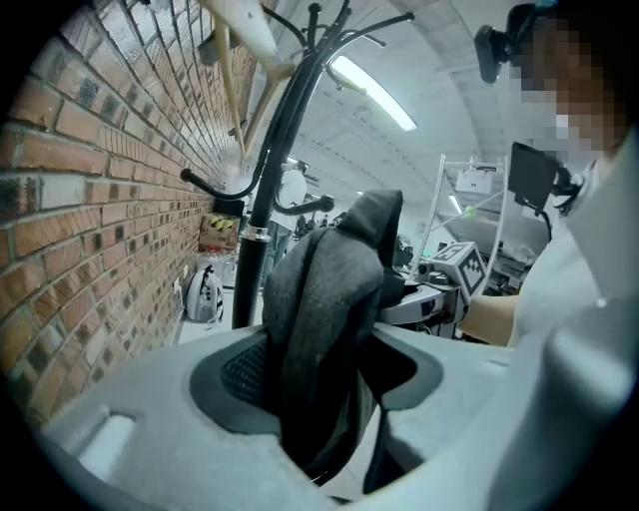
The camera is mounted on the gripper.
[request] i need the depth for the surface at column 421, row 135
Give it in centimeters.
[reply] 176.0
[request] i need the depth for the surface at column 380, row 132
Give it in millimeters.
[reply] 2125
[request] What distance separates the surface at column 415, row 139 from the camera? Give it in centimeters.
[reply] 191.4
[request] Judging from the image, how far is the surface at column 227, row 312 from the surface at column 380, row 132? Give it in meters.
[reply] 3.481
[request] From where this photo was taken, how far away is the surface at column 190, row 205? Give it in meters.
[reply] 0.860
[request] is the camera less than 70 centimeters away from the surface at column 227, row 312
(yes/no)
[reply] no
